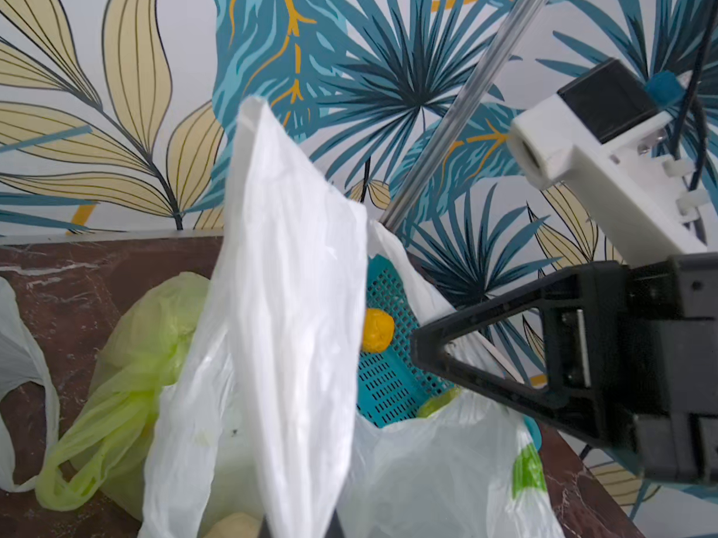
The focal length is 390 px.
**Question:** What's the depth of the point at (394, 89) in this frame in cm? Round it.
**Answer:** 73

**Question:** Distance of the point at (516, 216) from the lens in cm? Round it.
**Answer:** 82

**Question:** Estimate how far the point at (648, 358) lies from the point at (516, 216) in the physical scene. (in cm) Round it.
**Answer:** 71

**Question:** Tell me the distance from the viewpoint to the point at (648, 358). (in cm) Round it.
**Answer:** 15

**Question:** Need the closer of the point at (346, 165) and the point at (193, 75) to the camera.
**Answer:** point at (193, 75)

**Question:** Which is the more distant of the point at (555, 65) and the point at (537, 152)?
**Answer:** point at (555, 65)

